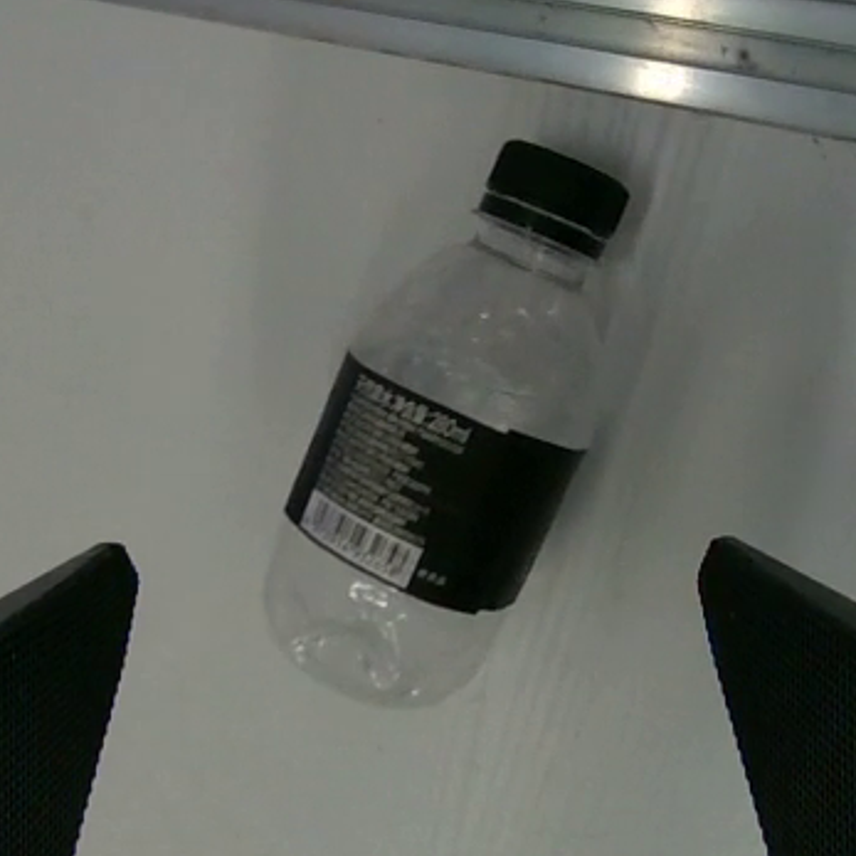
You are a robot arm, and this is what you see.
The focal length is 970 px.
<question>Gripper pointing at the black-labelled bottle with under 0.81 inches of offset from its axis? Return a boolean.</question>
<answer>False</answer>
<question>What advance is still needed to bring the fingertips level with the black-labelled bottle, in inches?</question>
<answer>2.1</answer>
